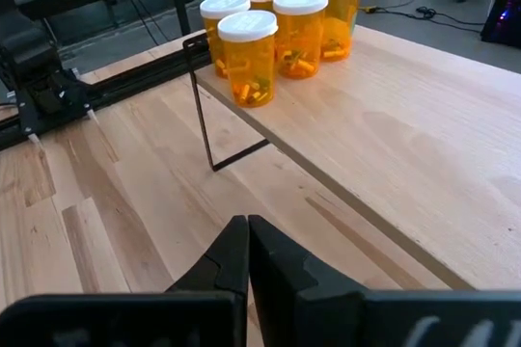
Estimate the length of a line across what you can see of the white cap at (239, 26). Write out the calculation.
True span ≈ 4.4 cm
Edge pixels: (218, 26), (277, 26)
Span in pixels = 277 - 218 = 59 px
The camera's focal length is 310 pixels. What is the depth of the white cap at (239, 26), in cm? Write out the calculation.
Distance from the camera = focal length · true span / span in pixels = 310 · 4.4 / 59 = 23.1 cm
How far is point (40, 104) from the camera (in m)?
0.546
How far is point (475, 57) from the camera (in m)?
2.022
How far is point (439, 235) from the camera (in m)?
0.163
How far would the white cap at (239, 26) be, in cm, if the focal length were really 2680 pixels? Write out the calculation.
Distance from the camera = focal length · true span / span in pixels = 2680 · 4.4 / 59 = 199.9 cm
